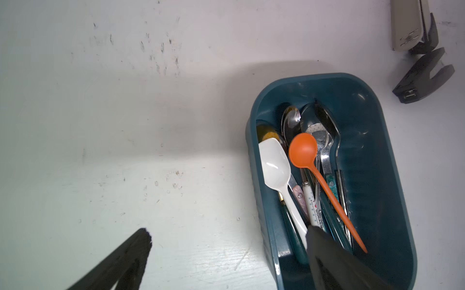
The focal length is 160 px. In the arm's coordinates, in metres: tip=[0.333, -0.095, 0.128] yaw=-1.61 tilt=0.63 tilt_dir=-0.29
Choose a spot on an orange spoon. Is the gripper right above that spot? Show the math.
Orange spoon: at (302, 147)
Spot straight below the gripper: (214, 197)
Gap right in the image ≈ 0.111 m
Gap up in the image ≈ 0.060 m
Image right, in the arm's axes = (cos(yaw), sin(yaw)) = (cos(-1.61), sin(-1.61)) = (-0.039, -0.999)
Image up, in the arm's axes = (-sin(yaw), cos(yaw)) = (0.999, -0.039)
Move = gap right × image right + gap up × image up = 0.111 × (-0.039, -0.999) + 0.060 × (0.999, -0.039) = (0.056, -0.113) m
New position = tip + move = (0.333, -0.095) + (0.056, -0.113) = (0.389, -0.208) m
Distance to move = √(0.056² + (-0.113)²) = 0.126 m
Lined up (within 0.02 m)? 0.126 ≥ 0.02, so no
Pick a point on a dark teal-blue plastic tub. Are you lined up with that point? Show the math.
Dark teal-blue plastic tub: at (367, 163)
Spot straight below the gripper: (214, 197)
Gap right in the image ≈ 0.197 m
Gap up in the image ≈ 0.041 m
Image right, in the arm's axes = (cos(yaw), sin(yaw)) = (cos(-1.61), sin(-1.61)) = (-0.039, -0.999)
Image up, in the arm's axes = (-sin(yaw), cos(yaw)) = (0.999, -0.039)
Move = gap right × image right + gap up × image up = 0.197 × (-0.039, -0.999) + 0.041 × (0.999, -0.039) = (0.033, -0.198) m
New position = tip + move = (0.333, -0.095) + (0.033, -0.198) = (0.366, -0.293) m
Distance to move = √(0.033² + (-0.198)²) = 0.201 m
Lined up (within 0.02 m)? 0.201 ≥ 0.02, so no
